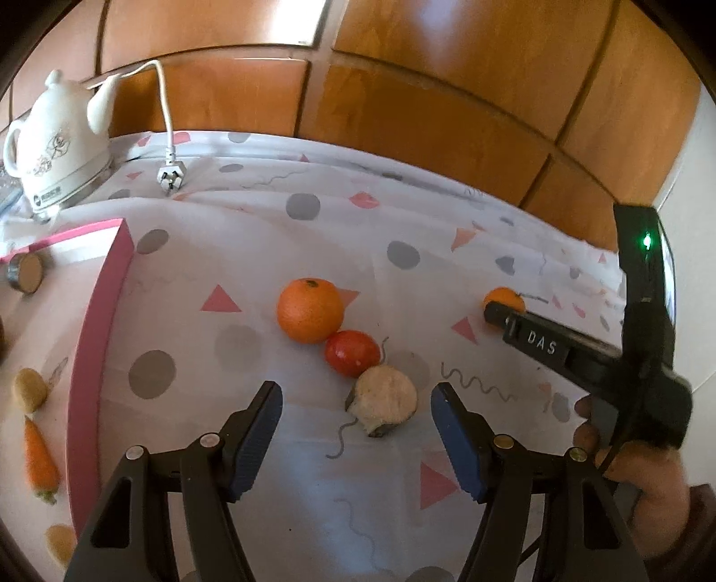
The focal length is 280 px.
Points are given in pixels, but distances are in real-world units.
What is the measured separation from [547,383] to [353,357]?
0.609 feet

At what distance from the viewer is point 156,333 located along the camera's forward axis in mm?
132

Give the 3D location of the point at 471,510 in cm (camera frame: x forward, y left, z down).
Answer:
(11.7, -6.7, 11.5)

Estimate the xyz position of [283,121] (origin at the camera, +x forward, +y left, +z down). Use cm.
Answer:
(29.9, 9.9, -25.8)

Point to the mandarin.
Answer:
(504,298)

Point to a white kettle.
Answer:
[58,148]

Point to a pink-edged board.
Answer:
(100, 340)

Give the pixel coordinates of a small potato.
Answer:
[29,389]

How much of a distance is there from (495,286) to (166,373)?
291mm

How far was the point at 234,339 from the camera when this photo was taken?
0.485 feet

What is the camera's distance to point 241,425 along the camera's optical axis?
0.079 m

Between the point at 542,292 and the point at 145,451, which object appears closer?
the point at 145,451

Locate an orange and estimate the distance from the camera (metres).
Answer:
[309, 310], 0.142 metres

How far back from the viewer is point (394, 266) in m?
0.229

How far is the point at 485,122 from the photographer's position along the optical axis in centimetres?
29.4

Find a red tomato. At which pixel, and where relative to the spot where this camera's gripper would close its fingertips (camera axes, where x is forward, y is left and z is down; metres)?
[351,353], offset (0.012, 0.002, -0.013)

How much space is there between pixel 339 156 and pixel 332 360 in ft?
0.961

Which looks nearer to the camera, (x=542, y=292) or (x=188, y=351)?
(x=188, y=351)

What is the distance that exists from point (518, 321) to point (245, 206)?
0.229 m

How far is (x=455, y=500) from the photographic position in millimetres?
121

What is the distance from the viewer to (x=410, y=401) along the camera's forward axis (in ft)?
0.433

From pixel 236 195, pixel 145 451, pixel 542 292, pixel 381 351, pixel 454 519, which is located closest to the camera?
pixel 145 451

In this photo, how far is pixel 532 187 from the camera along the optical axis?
0.366 m
